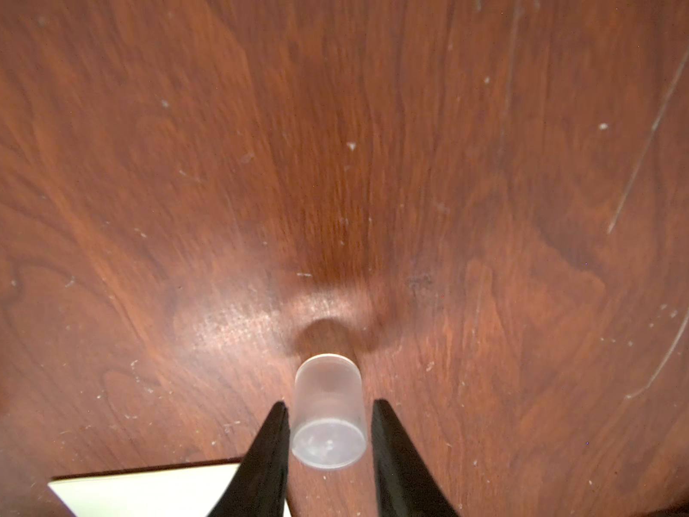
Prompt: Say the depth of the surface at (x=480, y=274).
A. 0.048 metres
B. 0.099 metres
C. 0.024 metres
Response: B

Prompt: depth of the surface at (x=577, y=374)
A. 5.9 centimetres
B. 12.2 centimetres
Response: B

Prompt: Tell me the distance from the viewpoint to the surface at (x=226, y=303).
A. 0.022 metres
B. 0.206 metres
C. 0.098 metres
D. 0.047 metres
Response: C

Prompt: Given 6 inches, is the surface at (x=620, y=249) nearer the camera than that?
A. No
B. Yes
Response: B

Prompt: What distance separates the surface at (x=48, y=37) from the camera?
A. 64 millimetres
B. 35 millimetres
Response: A

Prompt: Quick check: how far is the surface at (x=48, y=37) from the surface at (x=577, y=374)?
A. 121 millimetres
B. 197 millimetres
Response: B

